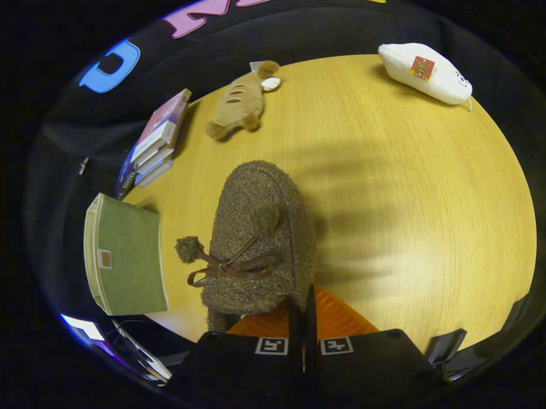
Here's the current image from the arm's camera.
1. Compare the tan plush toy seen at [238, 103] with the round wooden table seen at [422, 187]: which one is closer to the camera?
The round wooden table
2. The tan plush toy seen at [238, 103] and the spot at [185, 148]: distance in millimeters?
Approx. 222 millimeters
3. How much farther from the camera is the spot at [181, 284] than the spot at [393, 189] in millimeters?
Approx. 125 millimeters
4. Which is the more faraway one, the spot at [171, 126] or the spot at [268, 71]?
The spot at [171, 126]
